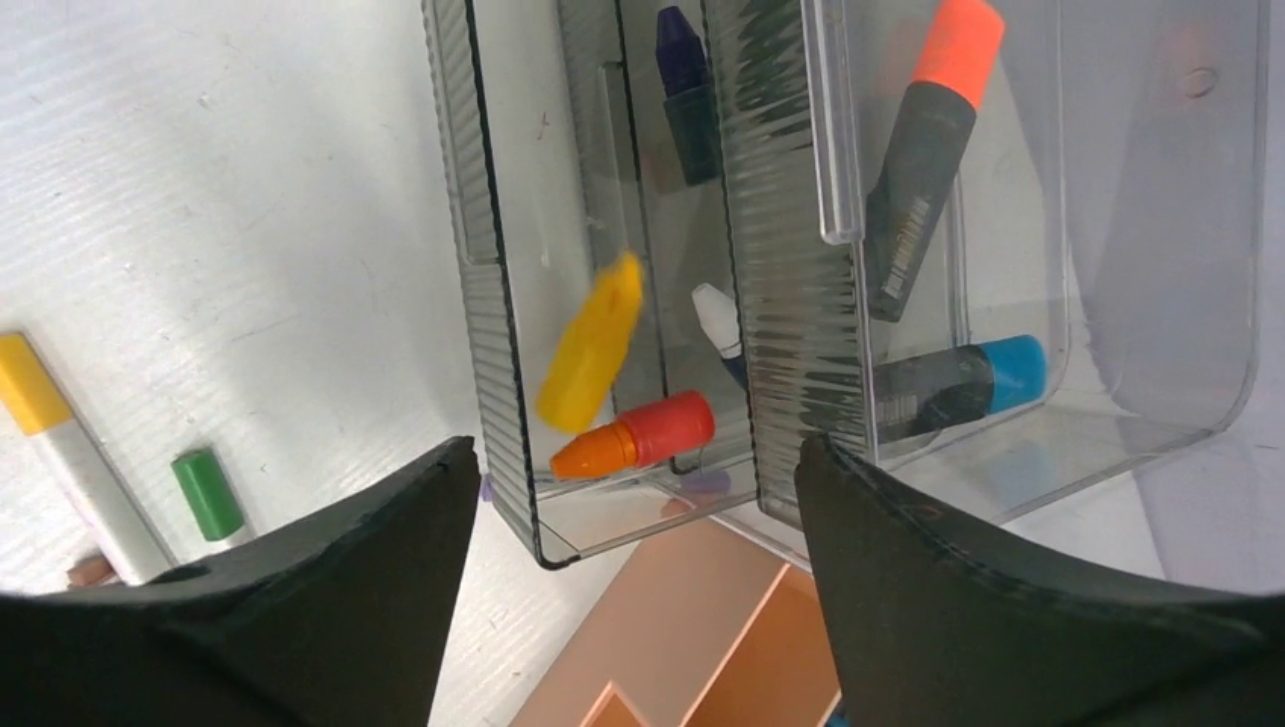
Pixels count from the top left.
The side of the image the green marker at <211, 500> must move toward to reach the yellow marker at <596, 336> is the right.
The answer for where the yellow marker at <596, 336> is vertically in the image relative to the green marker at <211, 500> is up.
